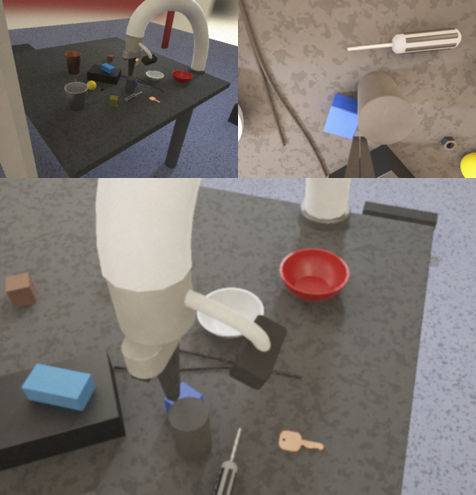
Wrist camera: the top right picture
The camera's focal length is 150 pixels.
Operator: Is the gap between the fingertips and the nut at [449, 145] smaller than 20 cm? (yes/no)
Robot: Yes.
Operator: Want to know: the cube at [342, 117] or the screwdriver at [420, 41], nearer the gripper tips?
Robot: The cube.
